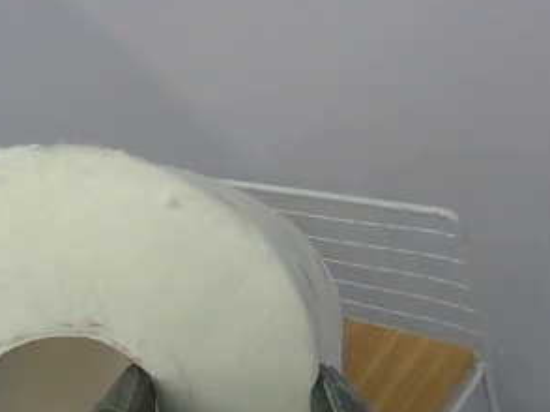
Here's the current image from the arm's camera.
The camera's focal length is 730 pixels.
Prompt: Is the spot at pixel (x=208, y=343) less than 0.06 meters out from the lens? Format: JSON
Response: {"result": false}

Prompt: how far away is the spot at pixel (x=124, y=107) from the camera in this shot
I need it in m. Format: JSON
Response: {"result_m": 0.645}

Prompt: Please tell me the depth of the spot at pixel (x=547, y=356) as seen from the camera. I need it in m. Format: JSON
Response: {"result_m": 0.560}

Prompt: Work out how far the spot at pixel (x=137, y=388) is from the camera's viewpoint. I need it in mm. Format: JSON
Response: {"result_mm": 126}

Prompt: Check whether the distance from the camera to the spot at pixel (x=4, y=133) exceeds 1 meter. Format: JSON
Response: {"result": false}

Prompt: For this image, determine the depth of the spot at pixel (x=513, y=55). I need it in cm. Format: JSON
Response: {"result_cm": 43.4}

